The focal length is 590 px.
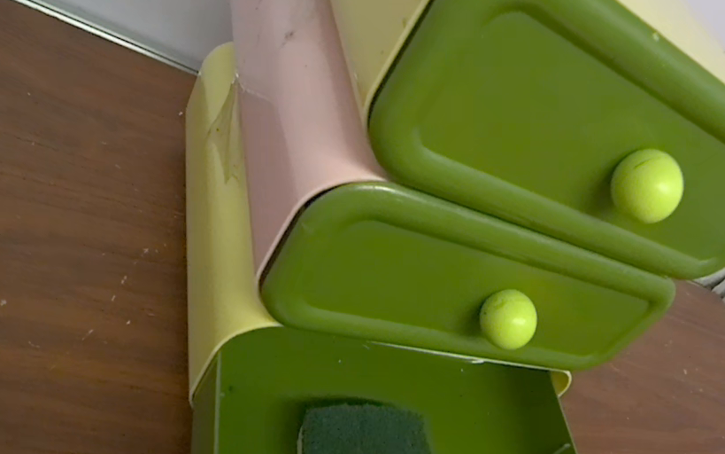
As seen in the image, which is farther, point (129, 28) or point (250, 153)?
point (129, 28)

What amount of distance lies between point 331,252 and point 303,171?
0.03m

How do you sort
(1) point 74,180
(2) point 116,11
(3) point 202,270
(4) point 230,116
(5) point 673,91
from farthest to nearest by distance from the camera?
(2) point 116,11 → (1) point 74,180 → (4) point 230,116 → (3) point 202,270 → (5) point 673,91

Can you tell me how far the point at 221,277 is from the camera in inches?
10.00

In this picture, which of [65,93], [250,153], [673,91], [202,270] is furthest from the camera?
[65,93]

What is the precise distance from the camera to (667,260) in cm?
24.4

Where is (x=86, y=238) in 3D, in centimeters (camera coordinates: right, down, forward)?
(-13.3, 0.6, 31.4)

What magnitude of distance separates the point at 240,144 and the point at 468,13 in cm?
16.1

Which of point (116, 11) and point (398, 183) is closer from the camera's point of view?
point (398, 183)

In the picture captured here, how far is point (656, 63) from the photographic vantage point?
172 mm

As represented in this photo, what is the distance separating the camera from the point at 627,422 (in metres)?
0.44

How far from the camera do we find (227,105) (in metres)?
0.32

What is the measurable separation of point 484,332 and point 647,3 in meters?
0.13

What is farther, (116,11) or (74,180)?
(116,11)

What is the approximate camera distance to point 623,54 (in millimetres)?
168

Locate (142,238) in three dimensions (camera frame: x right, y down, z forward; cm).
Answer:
(-11.2, 0.7, 33.0)

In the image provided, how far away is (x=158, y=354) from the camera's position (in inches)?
11.40

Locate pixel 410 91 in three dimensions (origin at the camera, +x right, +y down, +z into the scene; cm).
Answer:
(1.4, -3.4, 16.6)

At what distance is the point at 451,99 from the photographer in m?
0.17

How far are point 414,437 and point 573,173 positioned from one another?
0.502ft

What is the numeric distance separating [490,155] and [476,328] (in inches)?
3.69

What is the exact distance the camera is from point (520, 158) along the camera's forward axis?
190 mm

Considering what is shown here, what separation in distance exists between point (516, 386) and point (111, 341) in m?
0.21
